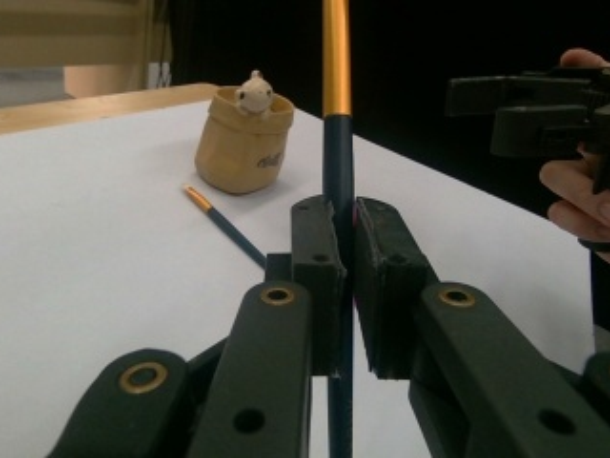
In camera coordinates, the spot at pixel (544,350) has a depth of 11.8 in.
Straight-line distance, the spot at pixel (69,33) to the pencil at (334,98): 69.1 in.
From the viewpoint of this photo, the pencil at (334,98) is 4.3 in away.
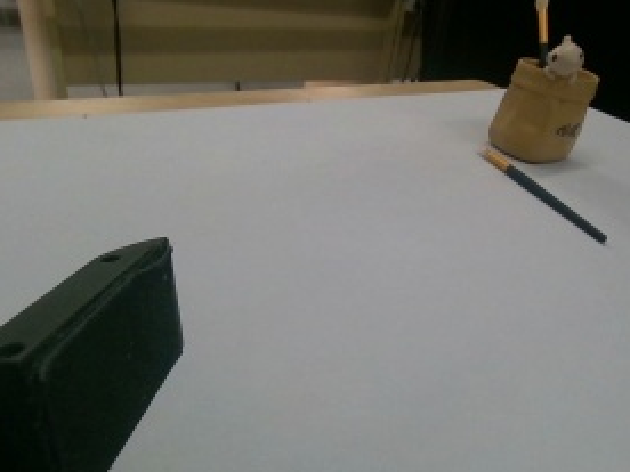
In camera coordinates, the loose pencil at (544,192) has a depth of 14.2 in.
Straight-line distance, the loose pencil at (544,192) to the cup at (544,110): 3.5 in.
From the viewpoint of this photo, the spot at pixel (487,277) is 10.6 in away.
